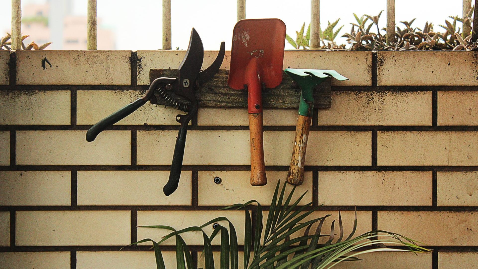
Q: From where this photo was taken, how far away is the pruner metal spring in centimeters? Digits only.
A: 60
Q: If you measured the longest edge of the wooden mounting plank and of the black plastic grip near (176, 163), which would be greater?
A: wooden mounting plank
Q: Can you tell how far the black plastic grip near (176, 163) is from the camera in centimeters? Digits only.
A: 58
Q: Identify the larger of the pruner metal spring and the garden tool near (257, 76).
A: garden tool
